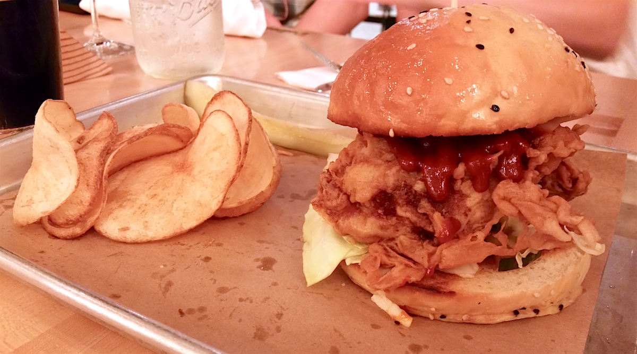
Which lies at a shorter distance from the camera: the bottom bun at column 493, row 290 or the white napkin at column 308, row 77?
The bottom bun.
Which one is more distant from the lens: the glossy bun crust at column 461, row 75 or the potato chip at column 172, row 187?
The potato chip.
Length of the potato chip at column 172, row 187 in centimeters?
8.4 cm.
I'm about to grab the potato chip at column 172, row 187. How wide is it in centimeters?
4.1 cm.
